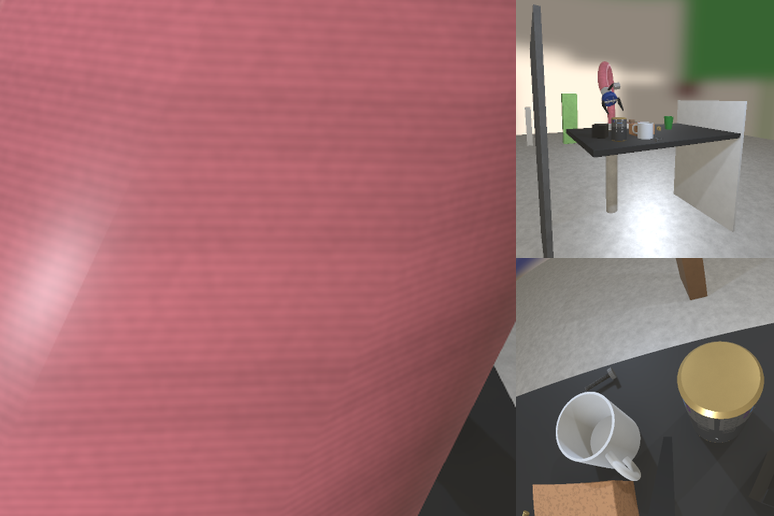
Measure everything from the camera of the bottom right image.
Relative to the camera, the mug at 592,431 sits at a depth of 28.8 centimeters.
The estimated depth of the box at 587,509 from the camera is 18.1 centimeters.
Of the bolt at 602,379 and the can at 720,389, the one nearer the lens is the can.
In this image, the depth of the spot at pixel 602,288 is roughly 180.6 centimeters.
The spot at pixel 611,381 sits 32.5 centimeters from the camera.
Comparing the spot at pixel 553,362 with the spot at pixel 744,400, the nearer to the camera is the spot at pixel 744,400.
